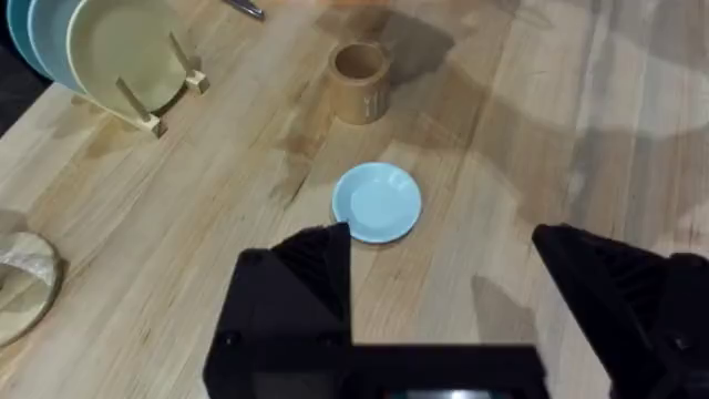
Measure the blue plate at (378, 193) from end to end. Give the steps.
Real size ≈ 7.7 cm
Edges: (332, 203), (420, 203)
Apparent size = 420 − 332 = 88 px
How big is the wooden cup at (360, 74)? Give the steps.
Real size ≈ 7.6 cm
Edges: (360, 42), (360, 124)
Apparent size = 124 − 42 = 82 px
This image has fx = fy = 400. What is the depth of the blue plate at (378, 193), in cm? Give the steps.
Depth = focal length × real size ÷ apparent size = 400 × 7.7 ÷ 88 = 35.0 cm
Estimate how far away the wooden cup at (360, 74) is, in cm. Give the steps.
Depth = focal length × real size ÷ apparent size = 400 × 7.6 ÷ 82 = 37.1 cm
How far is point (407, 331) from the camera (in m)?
0.317
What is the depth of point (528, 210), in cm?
36.0
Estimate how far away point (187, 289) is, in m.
0.337
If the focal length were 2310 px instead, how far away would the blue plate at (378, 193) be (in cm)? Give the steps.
Depth = focal length × real size ÷ apparent size = 2310 × 7.7 ÷ 88 = 202.1 cm
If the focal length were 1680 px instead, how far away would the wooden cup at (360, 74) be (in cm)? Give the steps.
Depth = focal length × real size ÷ apparent size = 1680 × 7.6 ÷ 82 = 155.7 cm
